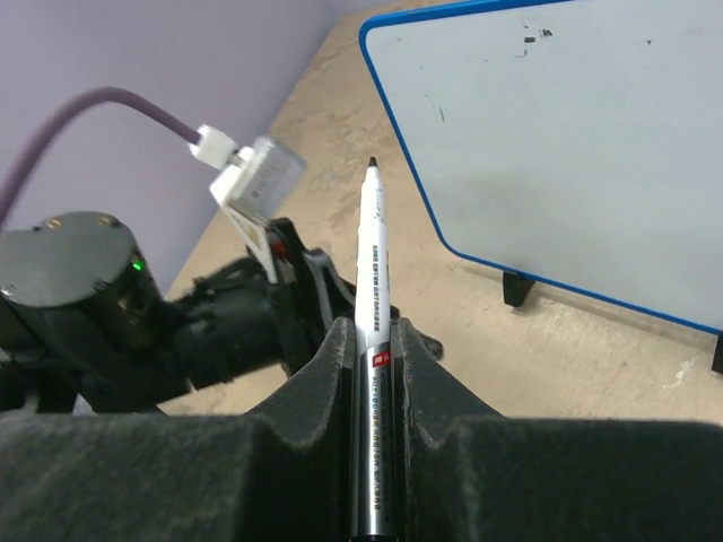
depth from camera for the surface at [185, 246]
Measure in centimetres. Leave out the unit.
78.1
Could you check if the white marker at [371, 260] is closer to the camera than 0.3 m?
yes
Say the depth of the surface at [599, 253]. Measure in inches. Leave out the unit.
12.1
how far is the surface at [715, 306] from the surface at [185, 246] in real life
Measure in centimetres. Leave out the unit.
70.1
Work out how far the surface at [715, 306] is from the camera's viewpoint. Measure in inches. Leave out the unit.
10.8
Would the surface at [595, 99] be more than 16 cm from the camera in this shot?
yes
